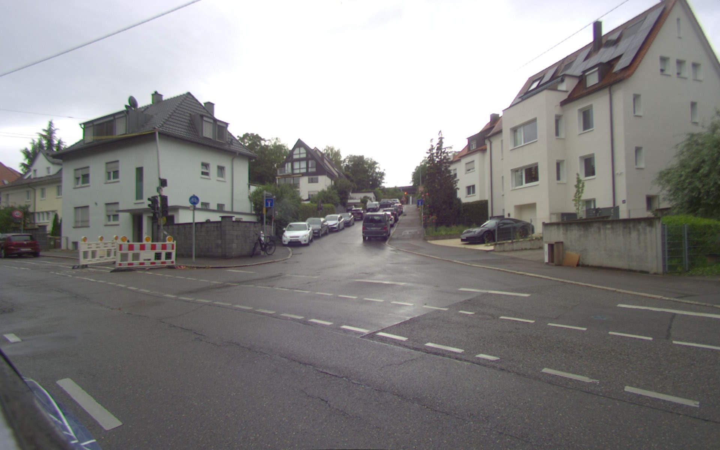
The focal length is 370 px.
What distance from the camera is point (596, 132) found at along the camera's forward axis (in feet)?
75.4

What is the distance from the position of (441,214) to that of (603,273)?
20.4 m

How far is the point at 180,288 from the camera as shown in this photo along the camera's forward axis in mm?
10286

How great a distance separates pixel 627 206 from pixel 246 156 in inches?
1039

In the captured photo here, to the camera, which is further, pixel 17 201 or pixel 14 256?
pixel 17 201

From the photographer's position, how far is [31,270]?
15.5 metres

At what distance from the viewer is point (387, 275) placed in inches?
456

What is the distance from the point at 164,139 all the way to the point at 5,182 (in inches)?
1979

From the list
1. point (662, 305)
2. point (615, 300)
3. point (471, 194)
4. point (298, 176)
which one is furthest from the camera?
point (298, 176)

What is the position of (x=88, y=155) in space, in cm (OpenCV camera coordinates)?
(-2023, -507, 2848)

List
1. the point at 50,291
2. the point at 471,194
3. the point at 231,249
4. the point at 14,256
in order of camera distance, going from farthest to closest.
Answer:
the point at 471,194 → the point at 14,256 → the point at 231,249 → the point at 50,291

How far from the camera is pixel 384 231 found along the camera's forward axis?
1071 inches

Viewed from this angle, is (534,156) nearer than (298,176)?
Yes

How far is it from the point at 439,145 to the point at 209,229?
853 inches

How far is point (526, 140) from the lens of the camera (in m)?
29.2

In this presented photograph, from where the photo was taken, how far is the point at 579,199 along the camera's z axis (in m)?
21.7

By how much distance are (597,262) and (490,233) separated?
9.04 metres

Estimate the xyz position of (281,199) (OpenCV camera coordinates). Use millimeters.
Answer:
(-5458, -1757, 28094)

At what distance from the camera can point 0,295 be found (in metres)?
9.07

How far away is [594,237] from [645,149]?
46.3 ft

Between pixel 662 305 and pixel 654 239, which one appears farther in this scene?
pixel 654 239

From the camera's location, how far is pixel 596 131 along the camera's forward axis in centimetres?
2297

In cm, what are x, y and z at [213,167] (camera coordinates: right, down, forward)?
(-1061, -416, 2823)
